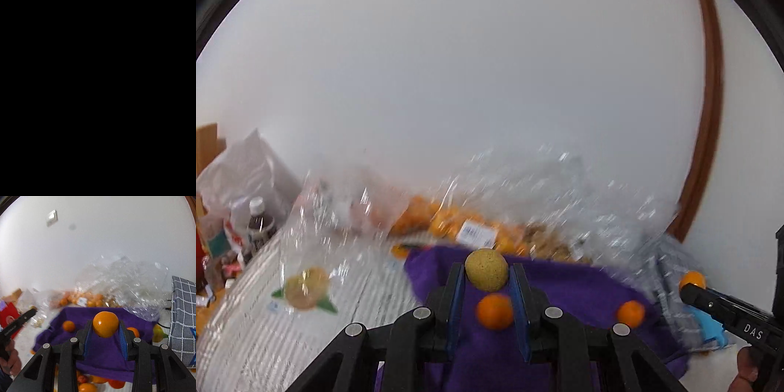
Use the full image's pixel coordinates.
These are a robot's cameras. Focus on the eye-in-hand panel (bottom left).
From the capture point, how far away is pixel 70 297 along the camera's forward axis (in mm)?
488

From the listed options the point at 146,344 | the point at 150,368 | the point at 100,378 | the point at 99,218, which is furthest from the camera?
the point at 99,218

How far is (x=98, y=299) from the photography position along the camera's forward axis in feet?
1.298

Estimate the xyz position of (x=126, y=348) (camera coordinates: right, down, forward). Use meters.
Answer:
(0.024, 0.046, 0.067)

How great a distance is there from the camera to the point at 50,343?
0.839ft

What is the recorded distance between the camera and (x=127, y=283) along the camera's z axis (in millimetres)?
325

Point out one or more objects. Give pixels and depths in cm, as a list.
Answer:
- purple towel (103, 358): 18.5 cm

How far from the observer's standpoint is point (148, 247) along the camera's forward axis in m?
0.333

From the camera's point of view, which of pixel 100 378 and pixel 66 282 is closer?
pixel 100 378

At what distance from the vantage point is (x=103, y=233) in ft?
1.188

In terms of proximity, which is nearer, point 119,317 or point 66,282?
point 119,317

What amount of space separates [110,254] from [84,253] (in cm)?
13.4

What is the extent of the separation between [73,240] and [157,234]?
15.95 inches

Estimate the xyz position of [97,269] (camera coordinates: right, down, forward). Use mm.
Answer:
(-3, -111, 409)

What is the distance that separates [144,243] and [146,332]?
0.359 m

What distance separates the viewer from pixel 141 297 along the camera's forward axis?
0.925ft

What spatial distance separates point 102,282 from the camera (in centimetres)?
41.3

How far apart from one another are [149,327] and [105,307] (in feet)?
0.531
